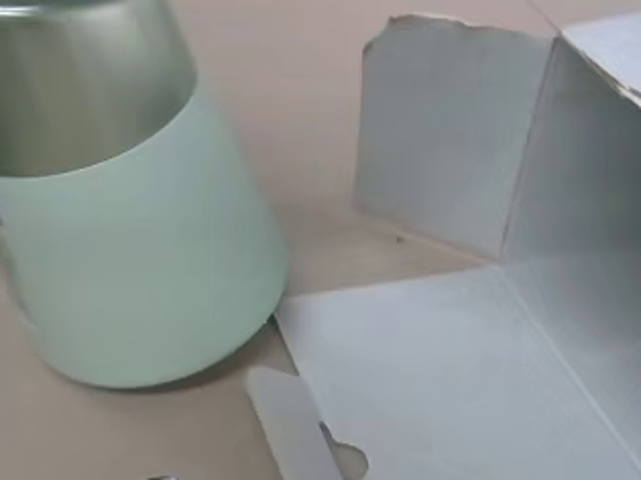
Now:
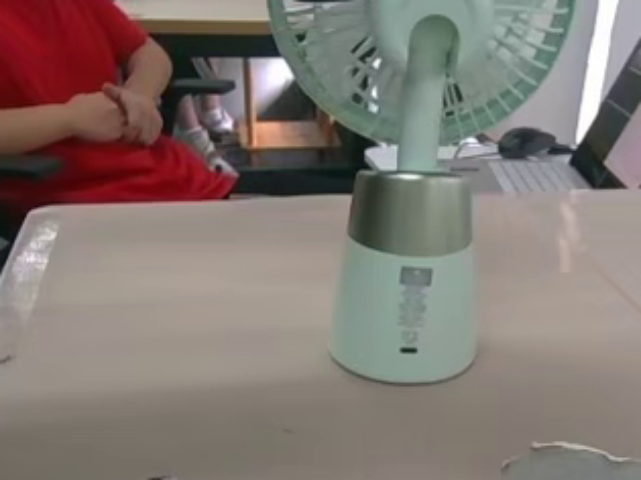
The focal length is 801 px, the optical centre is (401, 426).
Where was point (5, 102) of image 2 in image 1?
out of view
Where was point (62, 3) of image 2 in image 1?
out of view
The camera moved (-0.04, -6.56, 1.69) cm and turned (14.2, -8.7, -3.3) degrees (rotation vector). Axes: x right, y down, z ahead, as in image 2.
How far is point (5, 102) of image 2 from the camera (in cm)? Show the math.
Same point in image 1: out of view, so can't triangulate
Depth by eye ~ 106.3 cm
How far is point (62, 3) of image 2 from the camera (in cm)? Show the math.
Same point in image 1: out of view, so can't triangulate
Depth by eye ~ 110.1 cm
